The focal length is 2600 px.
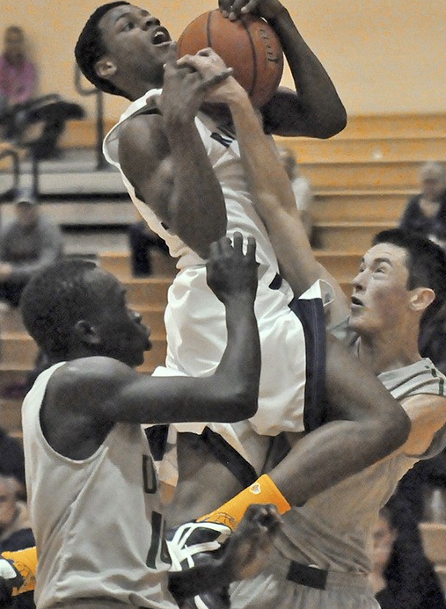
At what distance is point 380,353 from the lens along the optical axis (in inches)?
262

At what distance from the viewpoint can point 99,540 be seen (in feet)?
17.0

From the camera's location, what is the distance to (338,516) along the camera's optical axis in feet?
21.6

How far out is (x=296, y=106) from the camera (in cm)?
684

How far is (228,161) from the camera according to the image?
6403mm

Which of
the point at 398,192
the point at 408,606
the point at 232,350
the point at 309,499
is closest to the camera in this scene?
the point at 232,350

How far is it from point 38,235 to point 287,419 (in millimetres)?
9901

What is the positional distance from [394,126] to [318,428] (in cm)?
1238

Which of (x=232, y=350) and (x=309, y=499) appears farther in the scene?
(x=309, y=499)

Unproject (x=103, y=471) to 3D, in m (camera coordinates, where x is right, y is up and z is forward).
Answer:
(-0.24, -0.33, 5.20)

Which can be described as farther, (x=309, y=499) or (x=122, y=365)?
(x=309, y=499)

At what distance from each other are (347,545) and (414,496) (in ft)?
15.9

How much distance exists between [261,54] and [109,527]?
1.54 m

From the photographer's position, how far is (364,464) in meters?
6.03

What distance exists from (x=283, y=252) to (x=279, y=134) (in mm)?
757

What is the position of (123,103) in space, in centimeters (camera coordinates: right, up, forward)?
(-74, 150, 1943)

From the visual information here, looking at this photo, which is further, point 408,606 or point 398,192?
point 398,192

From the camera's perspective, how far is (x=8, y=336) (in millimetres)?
15994

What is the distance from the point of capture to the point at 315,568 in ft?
21.6

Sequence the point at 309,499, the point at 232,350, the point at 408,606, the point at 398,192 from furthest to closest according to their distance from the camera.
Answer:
the point at 398,192
the point at 408,606
the point at 309,499
the point at 232,350

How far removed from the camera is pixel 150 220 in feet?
21.1

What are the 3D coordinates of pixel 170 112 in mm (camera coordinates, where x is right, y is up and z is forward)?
(-118, 430, 5811)

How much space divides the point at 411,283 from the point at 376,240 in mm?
330
